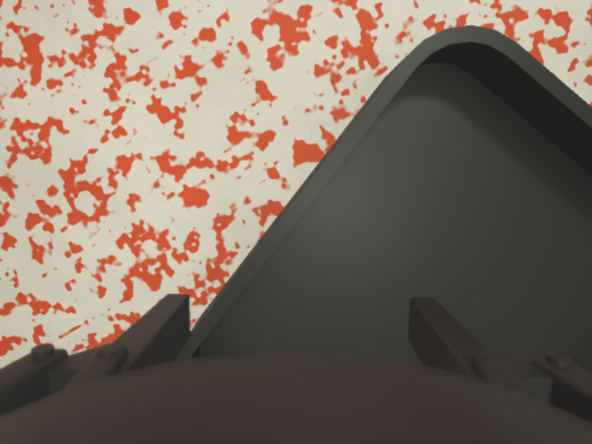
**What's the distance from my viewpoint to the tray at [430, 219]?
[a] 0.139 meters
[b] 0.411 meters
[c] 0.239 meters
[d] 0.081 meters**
[c] 0.239 meters

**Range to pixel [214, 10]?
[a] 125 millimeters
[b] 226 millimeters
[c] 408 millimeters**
[b] 226 millimeters

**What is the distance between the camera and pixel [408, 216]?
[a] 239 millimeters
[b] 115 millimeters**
[a] 239 millimeters

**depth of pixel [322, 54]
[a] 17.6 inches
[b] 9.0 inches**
[b] 9.0 inches

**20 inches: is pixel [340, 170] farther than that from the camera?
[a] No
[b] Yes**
[a] No

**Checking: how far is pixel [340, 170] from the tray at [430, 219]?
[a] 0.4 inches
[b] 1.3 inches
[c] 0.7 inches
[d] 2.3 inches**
[d] 2.3 inches

